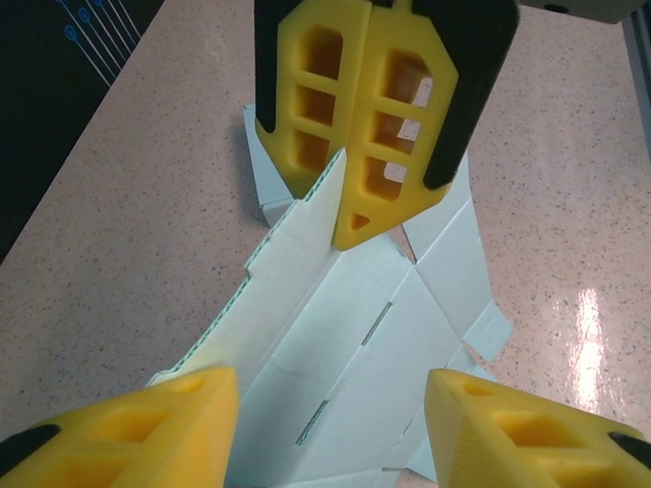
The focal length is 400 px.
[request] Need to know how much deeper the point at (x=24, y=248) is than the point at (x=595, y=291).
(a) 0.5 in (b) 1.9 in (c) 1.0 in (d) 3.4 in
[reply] d
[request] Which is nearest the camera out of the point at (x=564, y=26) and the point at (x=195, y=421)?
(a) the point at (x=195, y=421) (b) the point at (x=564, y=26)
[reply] a
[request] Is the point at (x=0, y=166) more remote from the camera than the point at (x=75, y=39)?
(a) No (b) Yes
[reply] a
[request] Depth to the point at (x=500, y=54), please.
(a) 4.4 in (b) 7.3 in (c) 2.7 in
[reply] c
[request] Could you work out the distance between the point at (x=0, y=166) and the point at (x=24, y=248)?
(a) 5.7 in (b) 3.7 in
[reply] b
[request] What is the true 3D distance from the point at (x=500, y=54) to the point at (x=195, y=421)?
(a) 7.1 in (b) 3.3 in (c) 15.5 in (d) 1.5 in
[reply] b
